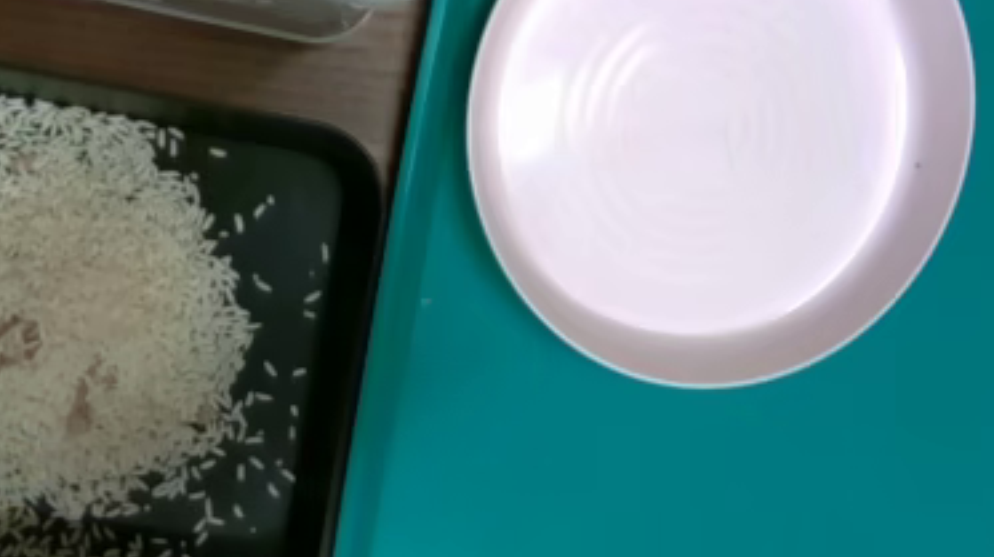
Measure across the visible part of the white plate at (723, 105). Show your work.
Real size ≈ 18.8 cm
Edges: (470, 114), (974, 114)
Size in pixels = 974 - 470 = 504 px
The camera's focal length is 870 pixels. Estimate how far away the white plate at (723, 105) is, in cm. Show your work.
Distance from the camera = focal length × real size / size in pixels = 870 × 18.8 / 504 = 32.5 cm
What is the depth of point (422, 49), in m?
0.297
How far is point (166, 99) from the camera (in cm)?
28.5
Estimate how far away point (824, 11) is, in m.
0.315
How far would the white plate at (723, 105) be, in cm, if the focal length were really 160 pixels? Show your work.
Distance from the camera = focal length × real size / size in pixels = 160 × 18.8 / 504 = 6.0 cm
